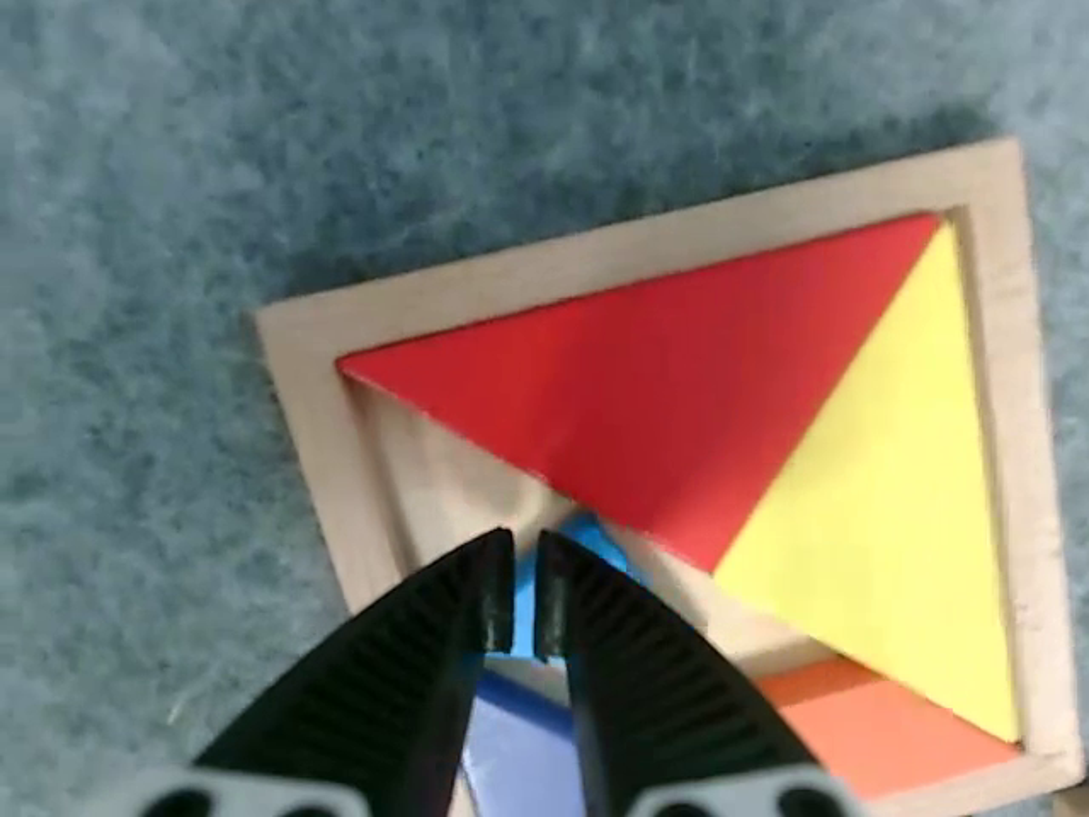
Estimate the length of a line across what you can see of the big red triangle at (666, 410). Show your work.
Physical span: about 4.8 cm
Endpoints: (636, 285), (705, 569)
Apparent span = sqrt((705 - 636)^2 + (569 - 285)^2) = 292 px
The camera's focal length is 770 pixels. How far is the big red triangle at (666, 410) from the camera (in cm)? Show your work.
Distance = focal length * physical span / apparent span = 770 * 4.8 / 292 = 12.7 cm
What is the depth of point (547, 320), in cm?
11.7
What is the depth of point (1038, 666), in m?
0.138
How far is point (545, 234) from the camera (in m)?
0.125
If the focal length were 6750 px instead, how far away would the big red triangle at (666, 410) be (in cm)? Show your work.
Distance = focal length * physical span / apparent span = 6750 * 4.8 / 292 = 111.0 cm
